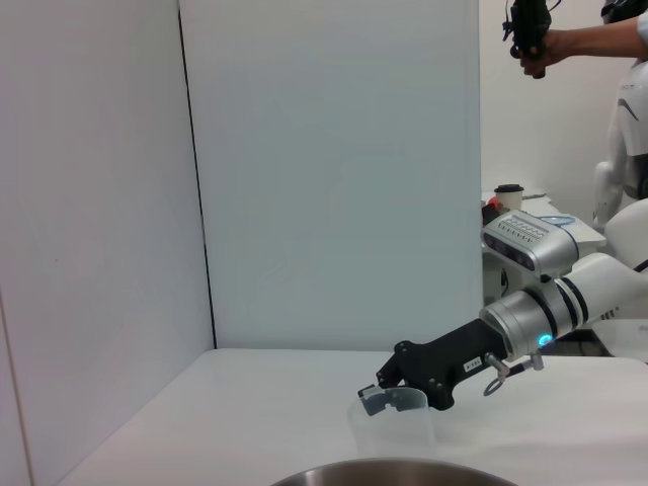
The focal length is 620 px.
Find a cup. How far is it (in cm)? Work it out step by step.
Position in the image: (509, 192)
Edge pixels: (496, 197), (521, 197)
Size in the image = 521 − 496 = 25 px
True size ≈ 8.0 cm
Depth = focal length × true size ÷ size in the image = 620 × 8.0 ÷ 25 = 198.4 cm
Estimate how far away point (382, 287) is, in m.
0.853
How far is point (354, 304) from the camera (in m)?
0.869
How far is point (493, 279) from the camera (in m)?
1.820
